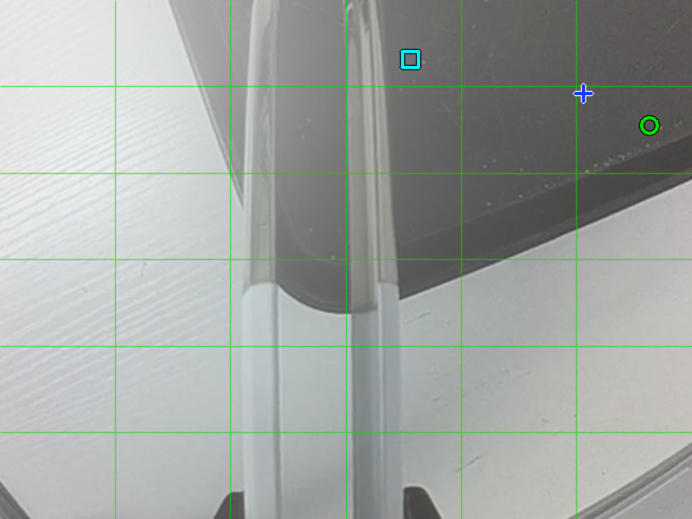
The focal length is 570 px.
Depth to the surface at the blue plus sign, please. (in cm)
25.8
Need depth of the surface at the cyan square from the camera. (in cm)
23.9
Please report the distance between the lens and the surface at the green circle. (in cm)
27.0
